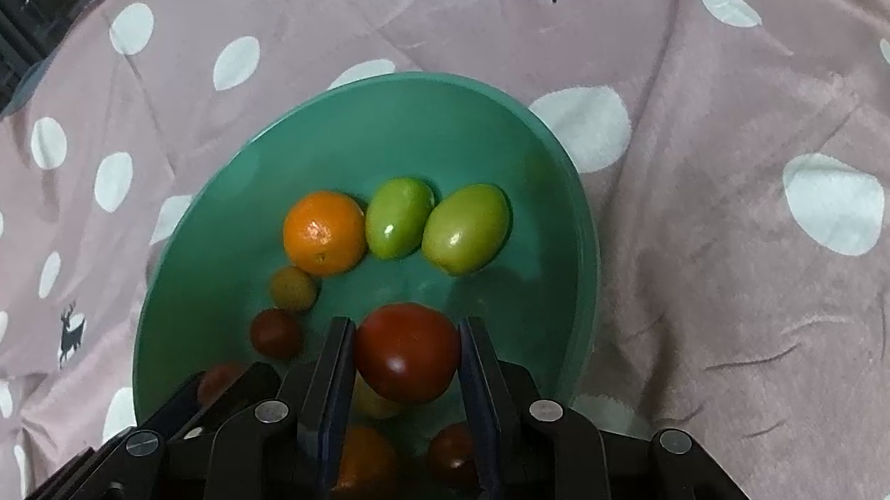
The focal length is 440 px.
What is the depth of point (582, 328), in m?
0.099
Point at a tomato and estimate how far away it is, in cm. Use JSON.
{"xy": [407, 349], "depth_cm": 10.5}
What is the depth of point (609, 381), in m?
0.153
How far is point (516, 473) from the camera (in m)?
0.067
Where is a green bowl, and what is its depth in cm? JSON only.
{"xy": [450, 131], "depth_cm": 19.8}
